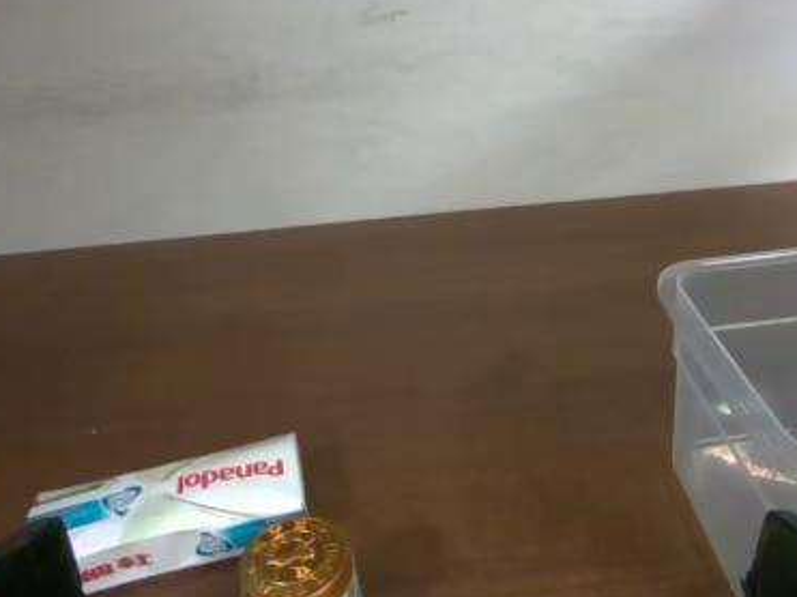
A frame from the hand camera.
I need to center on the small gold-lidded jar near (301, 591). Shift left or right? Should be left.
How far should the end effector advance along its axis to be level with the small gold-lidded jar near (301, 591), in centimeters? About 9.7 cm, forward only.
